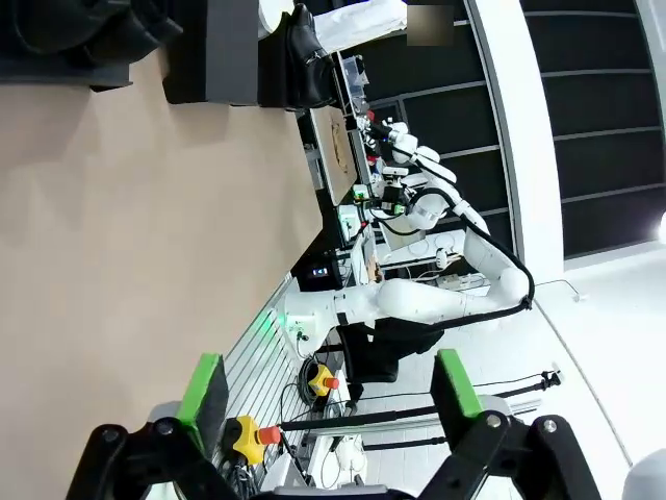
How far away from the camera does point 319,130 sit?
2.081 meters

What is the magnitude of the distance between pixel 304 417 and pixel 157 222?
0.877m

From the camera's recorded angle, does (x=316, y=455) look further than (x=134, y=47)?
Yes

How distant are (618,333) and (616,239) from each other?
1735mm

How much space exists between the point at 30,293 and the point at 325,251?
6.303ft

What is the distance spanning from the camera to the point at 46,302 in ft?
0.837

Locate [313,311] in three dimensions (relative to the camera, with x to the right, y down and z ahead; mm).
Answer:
(-54, 162, 1080)

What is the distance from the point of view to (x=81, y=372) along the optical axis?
0.907ft

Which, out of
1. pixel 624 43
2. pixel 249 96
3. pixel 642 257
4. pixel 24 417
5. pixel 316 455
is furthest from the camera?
pixel 642 257

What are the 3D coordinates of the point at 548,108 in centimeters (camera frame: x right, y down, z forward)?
(242.6, -164.5, 352.9)

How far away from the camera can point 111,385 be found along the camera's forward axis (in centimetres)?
30.8

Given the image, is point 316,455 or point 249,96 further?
point 316,455

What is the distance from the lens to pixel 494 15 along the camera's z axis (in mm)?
3264

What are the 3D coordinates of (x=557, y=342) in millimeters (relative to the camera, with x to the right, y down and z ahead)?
(2117, 814, 3060)

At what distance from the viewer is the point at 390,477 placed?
92.27 inches

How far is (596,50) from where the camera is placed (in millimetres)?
3056

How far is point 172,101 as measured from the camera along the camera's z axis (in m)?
0.483

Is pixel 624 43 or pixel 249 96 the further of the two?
pixel 624 43

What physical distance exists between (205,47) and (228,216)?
0.921ft

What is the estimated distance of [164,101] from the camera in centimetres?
47.1

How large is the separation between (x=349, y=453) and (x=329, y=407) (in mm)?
186

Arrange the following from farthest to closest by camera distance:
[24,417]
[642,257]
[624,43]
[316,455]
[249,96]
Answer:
[642,257] → [624,43] → [316,455] → [249,96] → [24,417]

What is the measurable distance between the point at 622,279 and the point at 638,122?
1913mm
